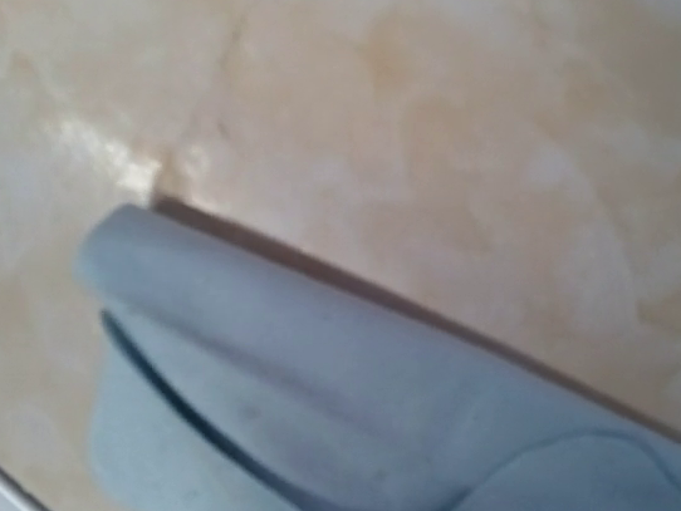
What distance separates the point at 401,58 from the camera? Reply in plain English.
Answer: The point at 401,58 sits about 10.1 centimeters away.
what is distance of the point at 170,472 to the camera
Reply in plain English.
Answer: Somewhere near 12.1 centimeters.
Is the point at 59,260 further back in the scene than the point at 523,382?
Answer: Yes.
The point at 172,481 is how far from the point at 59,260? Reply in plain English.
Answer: The distance is about 5.0 centimeters.
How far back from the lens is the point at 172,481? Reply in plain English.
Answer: That's 12.1 centimeters.
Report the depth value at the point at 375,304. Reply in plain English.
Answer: 10.8 centimeters from the camera.
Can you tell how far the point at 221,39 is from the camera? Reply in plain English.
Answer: Depth: 10.9 centimeters.
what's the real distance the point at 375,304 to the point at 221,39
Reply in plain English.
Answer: About 5.3 centimeters, straight-line.
